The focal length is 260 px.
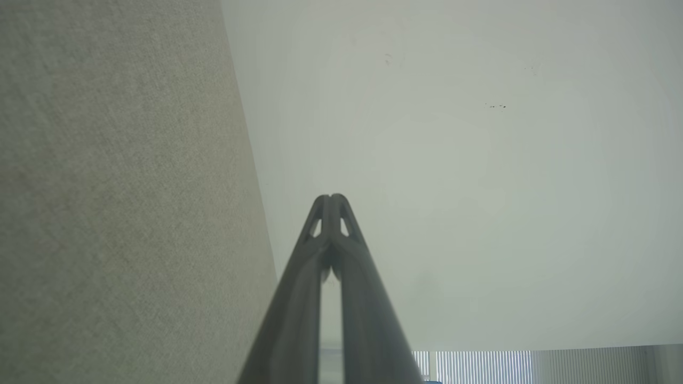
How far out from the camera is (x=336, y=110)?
1.877ft

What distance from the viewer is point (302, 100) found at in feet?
1.832

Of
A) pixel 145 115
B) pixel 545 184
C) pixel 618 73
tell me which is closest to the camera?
pixel 145 115

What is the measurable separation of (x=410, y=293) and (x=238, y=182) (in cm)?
82.6

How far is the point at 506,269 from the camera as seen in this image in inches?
31.58

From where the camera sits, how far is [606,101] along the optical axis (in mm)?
538

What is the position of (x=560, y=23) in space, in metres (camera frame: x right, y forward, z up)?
(0.419, 0.466, 0.303)

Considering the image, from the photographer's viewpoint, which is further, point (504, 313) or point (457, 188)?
point (504, 313)

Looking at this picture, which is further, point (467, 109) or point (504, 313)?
point (504, 313)

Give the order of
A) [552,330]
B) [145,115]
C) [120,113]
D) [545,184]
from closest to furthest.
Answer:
[120,113]
[145,115]
[545,184]
[552,330]

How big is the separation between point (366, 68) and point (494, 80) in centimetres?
26.9

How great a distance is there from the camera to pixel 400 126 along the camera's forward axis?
1.937 feet

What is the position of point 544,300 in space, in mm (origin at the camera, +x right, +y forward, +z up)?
(662, 809, -378)

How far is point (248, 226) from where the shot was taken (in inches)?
14.29

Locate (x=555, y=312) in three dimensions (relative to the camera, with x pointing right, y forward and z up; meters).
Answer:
(0.710, 0.818, -0.424)

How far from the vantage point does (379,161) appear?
642 millimetres

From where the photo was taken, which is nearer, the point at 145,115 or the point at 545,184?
the point at 145,115

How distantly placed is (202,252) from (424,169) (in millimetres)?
544

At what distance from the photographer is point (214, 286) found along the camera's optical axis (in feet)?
0.881

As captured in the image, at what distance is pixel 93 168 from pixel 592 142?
87.6 cm

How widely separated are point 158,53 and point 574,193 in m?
0.901

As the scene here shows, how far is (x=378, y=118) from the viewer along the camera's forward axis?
1.909 ft

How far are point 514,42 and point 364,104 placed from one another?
312mm
